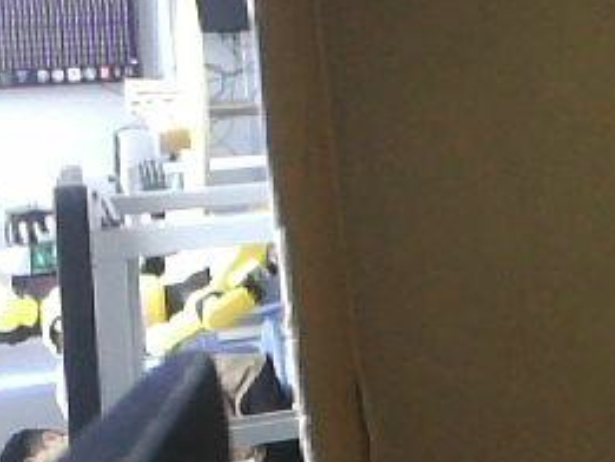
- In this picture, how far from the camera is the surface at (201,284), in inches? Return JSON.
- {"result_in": 119.8}
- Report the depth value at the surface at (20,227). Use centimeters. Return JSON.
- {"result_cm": 249.6}
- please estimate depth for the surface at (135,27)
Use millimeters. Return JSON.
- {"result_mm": 4900}
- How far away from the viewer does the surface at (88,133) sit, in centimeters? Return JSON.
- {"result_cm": 493.5}
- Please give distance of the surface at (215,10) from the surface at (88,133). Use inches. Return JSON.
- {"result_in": 35.6}
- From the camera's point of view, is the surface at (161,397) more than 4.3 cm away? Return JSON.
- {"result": true}
